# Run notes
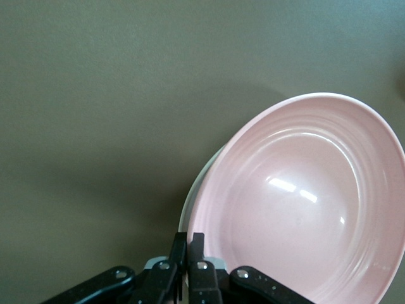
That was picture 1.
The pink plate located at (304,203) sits 183 mm from the camera.
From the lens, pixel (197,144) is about 205 mm away.
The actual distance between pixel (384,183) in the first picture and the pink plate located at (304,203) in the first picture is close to 63 mm.
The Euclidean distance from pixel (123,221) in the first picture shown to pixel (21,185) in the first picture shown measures 79 mm.
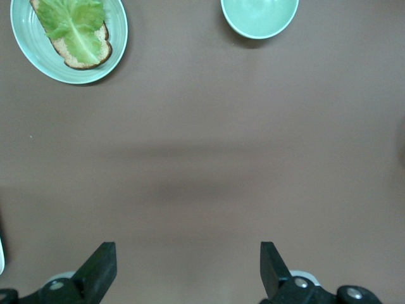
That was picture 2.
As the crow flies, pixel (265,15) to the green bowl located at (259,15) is 12 mm.
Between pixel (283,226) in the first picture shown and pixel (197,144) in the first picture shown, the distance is 92 mm.
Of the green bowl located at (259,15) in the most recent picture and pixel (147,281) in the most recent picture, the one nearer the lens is the green bowl located at (259,15) in the most recent picture.
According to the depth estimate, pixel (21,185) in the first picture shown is 181 mm from the camera.
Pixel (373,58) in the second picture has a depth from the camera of 495 mm.
